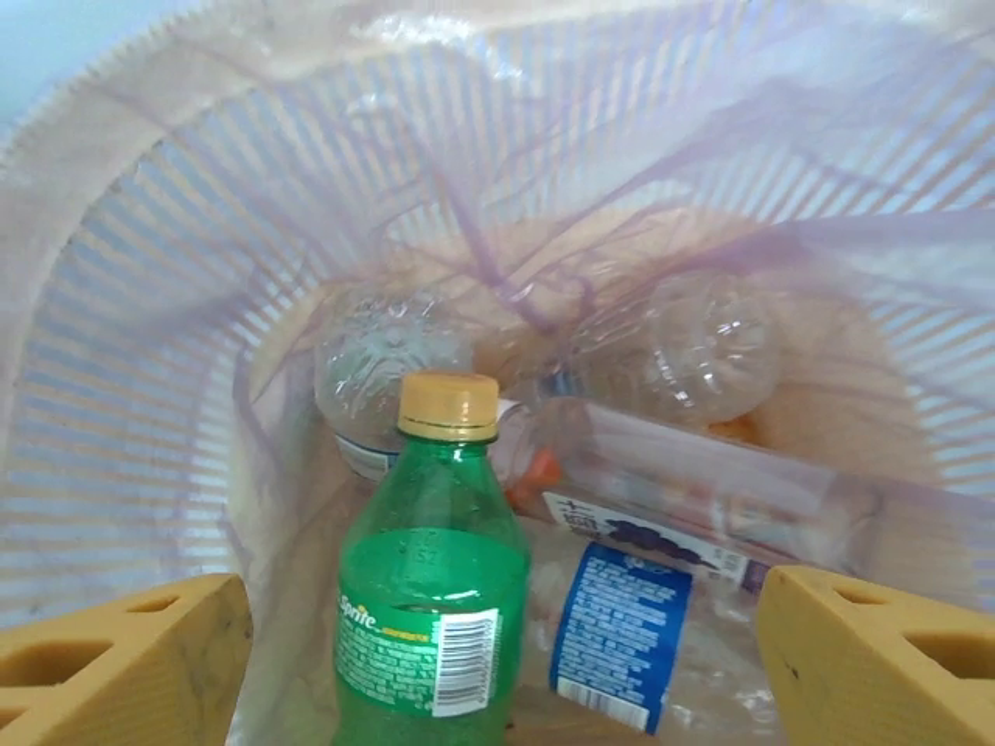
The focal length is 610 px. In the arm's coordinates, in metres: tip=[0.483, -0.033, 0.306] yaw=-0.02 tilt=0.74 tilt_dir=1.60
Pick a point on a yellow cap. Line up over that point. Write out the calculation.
Yellow cap: at (450, 406)
Spot straight below the gripper: (521, 581)
Offset right in the image ~ -0.019 m
Offset up in the image ~ 0.049 m
Image right, in the arm's axes = (cos(yaw), sin(yaw)) = (cos(-0.02), sin(-0.02)) = (1.000, -0.020)
Image up, in the arm's axes = (-sin(yaw), cos(yaw)) = (0.020, 1.000)
Move = offset right * image right + offset up * image up = -0.019 * (1.000, -0.020) + 0.049 * (0.020, 1.000) = (-0.018, 0.049) m
New position = tip + move = (0.483, -0.033) + (-0.018, 0.049) = (0.465, 0.016) m
Length of the move = sqrt((-0.018)**2 + 0.049**2) = 0.052 m
Lined up before the move (within 0.02 m)? 0.052 >= 0.02, so no
